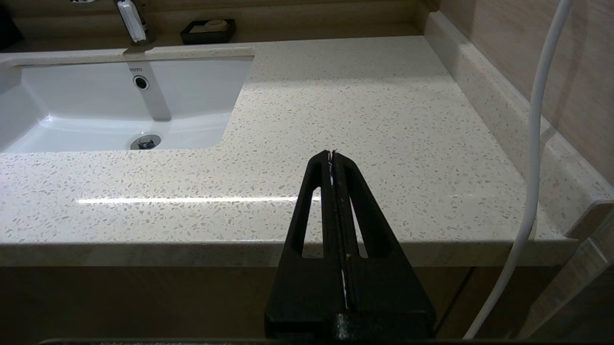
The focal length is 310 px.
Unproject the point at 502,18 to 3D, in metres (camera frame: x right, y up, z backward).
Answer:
(0.198, 0.160, -0.311)

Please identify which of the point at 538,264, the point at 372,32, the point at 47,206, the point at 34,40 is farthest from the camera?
the point at 34,40

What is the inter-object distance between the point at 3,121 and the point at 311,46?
57.3 centimetres

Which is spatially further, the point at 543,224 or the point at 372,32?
the point at 372,32

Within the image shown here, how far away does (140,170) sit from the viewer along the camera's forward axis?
0.30m

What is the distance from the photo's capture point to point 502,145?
0.29 metres

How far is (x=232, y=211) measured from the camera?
0.25m

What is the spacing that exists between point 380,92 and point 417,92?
0.04 meters

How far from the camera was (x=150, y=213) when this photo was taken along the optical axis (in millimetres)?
255

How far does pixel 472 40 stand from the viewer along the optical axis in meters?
0.37

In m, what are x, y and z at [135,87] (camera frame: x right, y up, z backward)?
(-0.333, 0.167, -0.585)

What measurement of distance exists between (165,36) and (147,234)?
1.686 feet

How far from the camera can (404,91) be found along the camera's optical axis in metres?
0.38

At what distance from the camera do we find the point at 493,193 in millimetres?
248

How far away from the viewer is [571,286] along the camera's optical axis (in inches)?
8.73

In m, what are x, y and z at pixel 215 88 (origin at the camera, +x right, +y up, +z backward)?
(-0.175, 0.160, -0.575)

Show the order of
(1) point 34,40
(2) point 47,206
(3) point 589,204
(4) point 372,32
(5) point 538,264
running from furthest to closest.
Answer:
(1) point 34,40 > (4) point 372,32 > (2) point 47,206 > (5) point 538,264 > (3) point 589,204

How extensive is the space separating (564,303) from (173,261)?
0.991 feet

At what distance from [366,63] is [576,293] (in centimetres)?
35.9

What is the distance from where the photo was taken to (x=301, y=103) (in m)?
0.38

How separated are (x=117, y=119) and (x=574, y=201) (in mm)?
716

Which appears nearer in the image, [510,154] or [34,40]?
[510,154]

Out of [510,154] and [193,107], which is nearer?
[510,154]
